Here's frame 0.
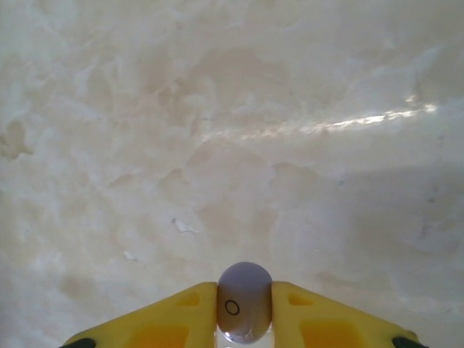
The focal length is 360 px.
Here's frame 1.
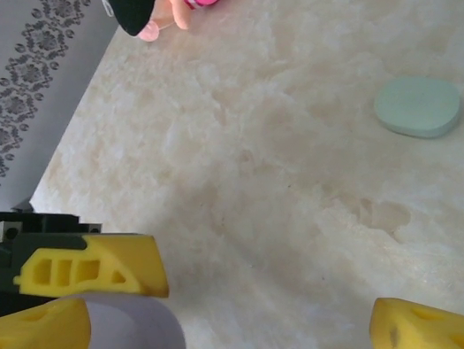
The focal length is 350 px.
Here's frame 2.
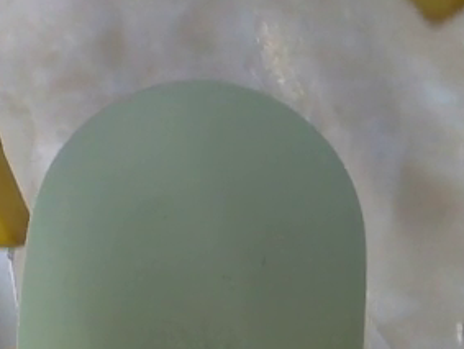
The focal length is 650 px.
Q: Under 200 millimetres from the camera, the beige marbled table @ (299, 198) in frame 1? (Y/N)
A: N
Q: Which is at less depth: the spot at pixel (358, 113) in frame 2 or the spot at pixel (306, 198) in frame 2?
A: The spot at pixel (306, 198) in frame 2
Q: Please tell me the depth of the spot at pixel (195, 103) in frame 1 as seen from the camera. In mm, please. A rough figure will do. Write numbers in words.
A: Four hundred thirty millimetres
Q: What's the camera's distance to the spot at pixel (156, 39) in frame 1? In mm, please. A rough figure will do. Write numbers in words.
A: Five hundred twelve millimetres
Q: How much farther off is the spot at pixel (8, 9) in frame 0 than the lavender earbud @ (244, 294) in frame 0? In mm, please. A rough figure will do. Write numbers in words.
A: One hundred forty-four millimetres
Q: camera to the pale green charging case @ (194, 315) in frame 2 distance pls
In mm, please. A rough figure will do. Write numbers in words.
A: Seventy-one millimetres
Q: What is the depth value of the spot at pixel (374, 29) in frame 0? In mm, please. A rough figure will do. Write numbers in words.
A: One hundred nineteen millimetres
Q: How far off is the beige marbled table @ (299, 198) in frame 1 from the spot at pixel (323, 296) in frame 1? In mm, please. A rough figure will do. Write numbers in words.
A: Eighty-seven millimetres
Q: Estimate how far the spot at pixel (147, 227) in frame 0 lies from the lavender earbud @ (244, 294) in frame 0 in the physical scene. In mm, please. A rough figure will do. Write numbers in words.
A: One hundred twenty-six millimetres
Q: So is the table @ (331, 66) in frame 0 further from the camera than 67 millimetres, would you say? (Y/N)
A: Y
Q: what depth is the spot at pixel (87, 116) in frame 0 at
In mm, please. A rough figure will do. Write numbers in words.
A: Two hundred ten millimetres
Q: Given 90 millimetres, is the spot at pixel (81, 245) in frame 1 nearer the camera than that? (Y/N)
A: N
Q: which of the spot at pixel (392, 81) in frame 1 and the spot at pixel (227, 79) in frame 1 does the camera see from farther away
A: The spot at pixel (227, 79) in frame 1
